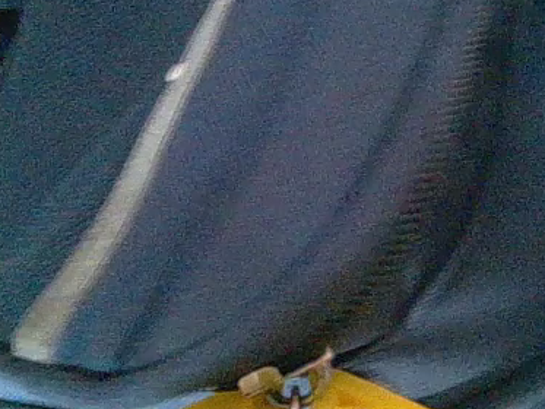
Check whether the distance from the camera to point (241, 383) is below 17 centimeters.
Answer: Yep.
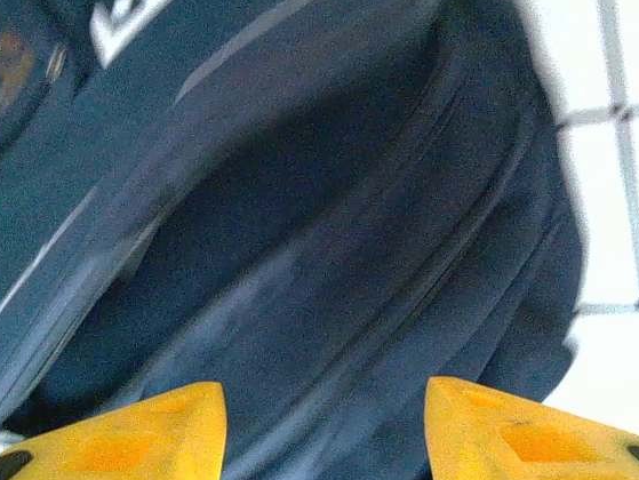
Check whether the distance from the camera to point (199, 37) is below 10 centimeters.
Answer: Nope.
